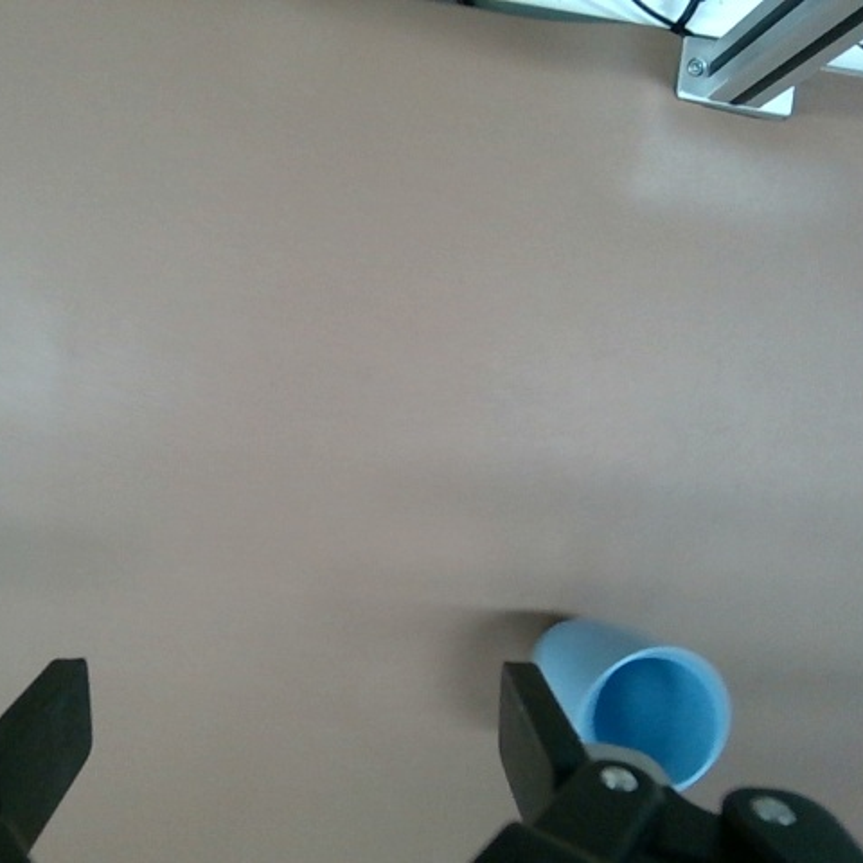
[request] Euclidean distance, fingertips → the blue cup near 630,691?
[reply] 31.9 cm
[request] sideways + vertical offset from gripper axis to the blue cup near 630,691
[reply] right 18.3 cm, down 10.9 cm
